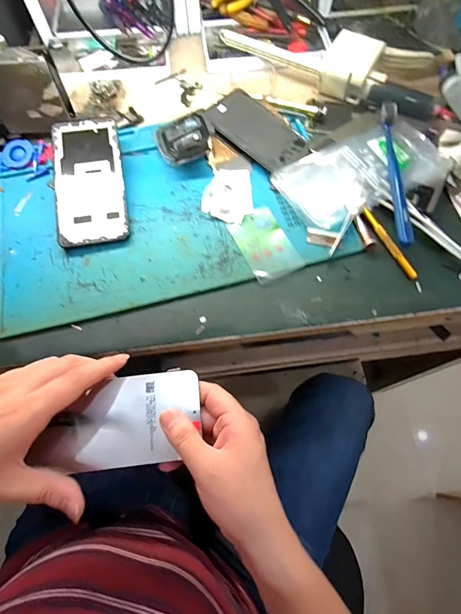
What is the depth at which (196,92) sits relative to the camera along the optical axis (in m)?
0.462

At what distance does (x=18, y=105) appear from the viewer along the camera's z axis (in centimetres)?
38.3

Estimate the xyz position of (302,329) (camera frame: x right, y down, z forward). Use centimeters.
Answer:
(7.0, 2.2, 32.2)

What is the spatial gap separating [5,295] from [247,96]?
37.4cm

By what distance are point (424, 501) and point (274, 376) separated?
1.778 feet

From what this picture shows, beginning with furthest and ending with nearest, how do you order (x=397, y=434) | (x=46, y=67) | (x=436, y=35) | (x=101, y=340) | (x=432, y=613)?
(x=397, y=434), (x=432, y=613), (x=436, y=35), (x=46, y=67), (x=101, y=340)

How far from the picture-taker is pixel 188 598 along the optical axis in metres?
0.319

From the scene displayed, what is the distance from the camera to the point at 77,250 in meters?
0.350

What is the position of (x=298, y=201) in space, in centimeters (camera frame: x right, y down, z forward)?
(7.7, -12.0, 37.6)

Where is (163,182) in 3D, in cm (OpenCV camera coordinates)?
(-7.9, -14.7, 38.8)

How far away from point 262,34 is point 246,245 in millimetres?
380

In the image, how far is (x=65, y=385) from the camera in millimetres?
243

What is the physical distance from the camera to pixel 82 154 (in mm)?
378

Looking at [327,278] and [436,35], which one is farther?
[436,35]

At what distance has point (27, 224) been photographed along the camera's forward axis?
366 mm

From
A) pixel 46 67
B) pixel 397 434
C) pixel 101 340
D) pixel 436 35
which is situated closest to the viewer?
pixel 101 340

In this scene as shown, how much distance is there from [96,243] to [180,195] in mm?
110

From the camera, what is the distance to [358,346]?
46.1cm

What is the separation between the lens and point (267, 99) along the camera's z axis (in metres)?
0.429

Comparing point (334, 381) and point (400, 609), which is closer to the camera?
point (334, 381)

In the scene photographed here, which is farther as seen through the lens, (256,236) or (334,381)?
(334,381)

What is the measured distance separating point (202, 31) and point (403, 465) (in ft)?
4.017

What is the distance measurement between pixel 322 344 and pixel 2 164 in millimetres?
462
